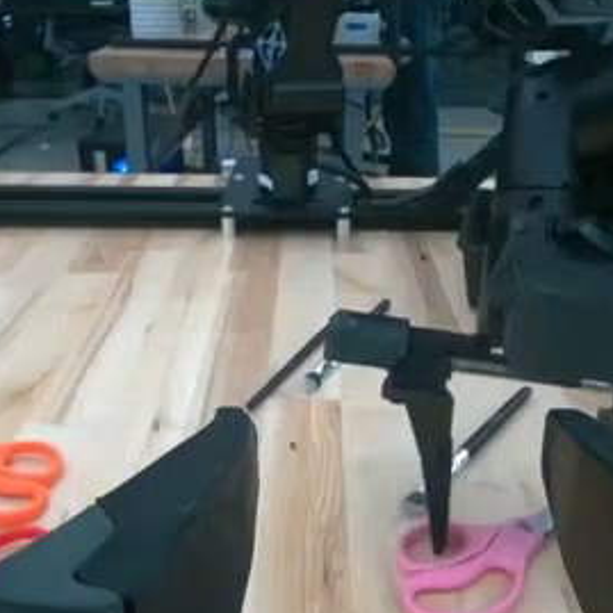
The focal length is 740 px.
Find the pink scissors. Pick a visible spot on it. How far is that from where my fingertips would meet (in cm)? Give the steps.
Where the fingertips would meet: at (415, 441), depth ≈ 11.0 cm
Pink scissors: at (491, 548), depth ≈ 32.9 cm
Forward = object depth - fingertip depth = 32.9 - 11.0 = 21.9 cm
Right of the fingertips ≈ 5.5 cm
Down from the fingertips ≈ 8.6 cm
Distance = √(forward² + right² + down²) = √(21.9² + 5.5² + 8.6²) = 24.2 cm
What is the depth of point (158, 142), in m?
2.10
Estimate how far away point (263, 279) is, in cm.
59.9
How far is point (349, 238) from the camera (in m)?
0.69
